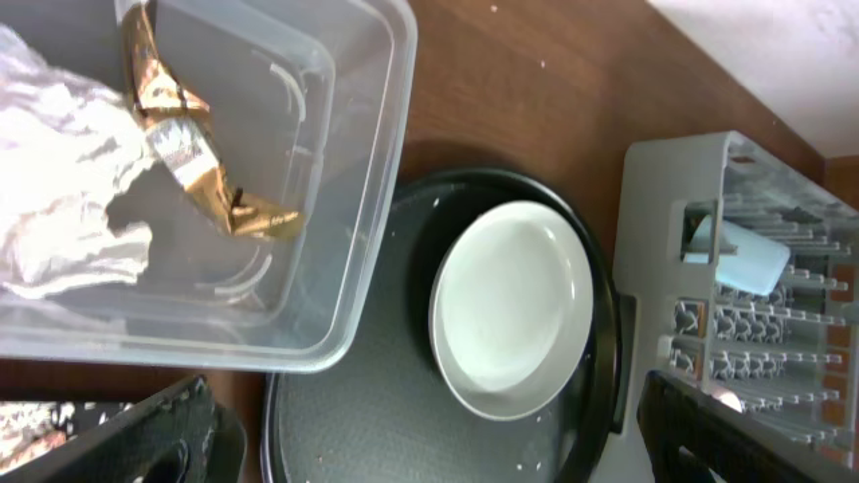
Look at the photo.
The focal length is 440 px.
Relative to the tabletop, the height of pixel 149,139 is 1.4 inches.
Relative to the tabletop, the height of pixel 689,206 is 2.9 inches.
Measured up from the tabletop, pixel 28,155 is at 1.6 inches.
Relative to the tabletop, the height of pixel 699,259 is 3.4 inches.
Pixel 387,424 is 0.0 inches above the tabletop.
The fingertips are 8.5 inches off the tabletop.
